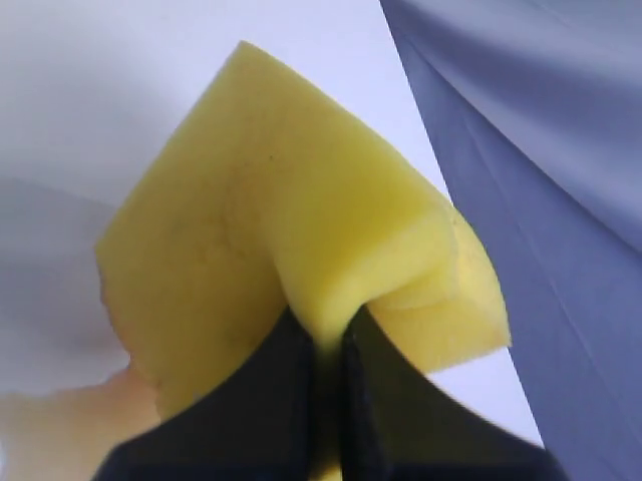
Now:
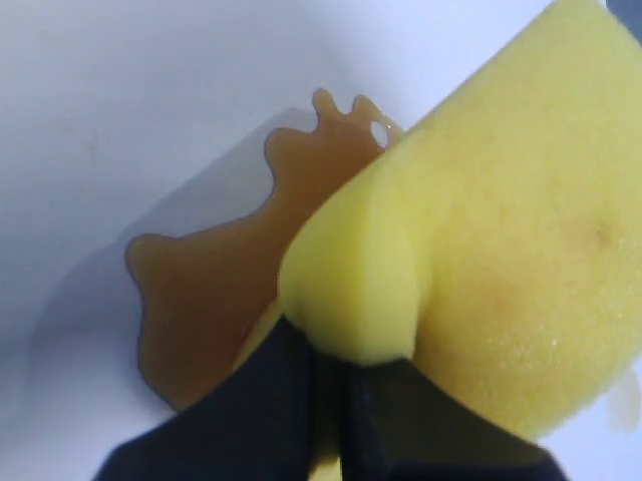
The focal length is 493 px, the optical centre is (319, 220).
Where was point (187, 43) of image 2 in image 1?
[46, 248]
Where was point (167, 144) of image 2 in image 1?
[20, 322]
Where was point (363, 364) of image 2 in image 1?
on the gripper
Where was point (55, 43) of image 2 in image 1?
out of view
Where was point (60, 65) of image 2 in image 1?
out of view
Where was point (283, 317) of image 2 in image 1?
on the gripper
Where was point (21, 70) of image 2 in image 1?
out of view
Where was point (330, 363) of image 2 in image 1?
on the gripper
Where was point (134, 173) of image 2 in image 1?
out of view
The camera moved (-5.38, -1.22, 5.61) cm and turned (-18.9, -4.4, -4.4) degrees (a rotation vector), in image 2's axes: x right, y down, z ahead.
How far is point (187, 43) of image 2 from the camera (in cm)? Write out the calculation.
Same point in image 1: (46, 248)
Lens distortion: small
Without the rotation = (46, 248) rotated by (18.9, 4.4, 4.4) degrees = (88, 64)
Shift in x = 88 - 187 = -99 px
Pixels from centre = 88 - 319 = -231 px
Depth = (focal length · move right - pixels from centre · move ahead) / shift = (493 · (-5.38) - (-231) · 5.61) / (-99) = (-2652.34 - (-1295.91)) / (-99) = -1356.43 / (-99) = 13.7 cm
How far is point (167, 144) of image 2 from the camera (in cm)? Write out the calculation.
Same point in image 1: (20, 322)
Lens distortion: small
Without the rotation = (20, 322) rotated by (18.9, 4.4, 4.4) degrees = (71, 136)
Shift in x = 71 - 167 = -96 px
Pixels from centre = 71 - 319 = -248 px
Depth = (focal length · move right - pixels from centre · move ahead) / shift = (493 · (-5.38) - (-248) · 5.61) / (-96) = (-2652.34 - (-1391.28)) / (-96) = -1261.06 / (-96) = 13.1 cm
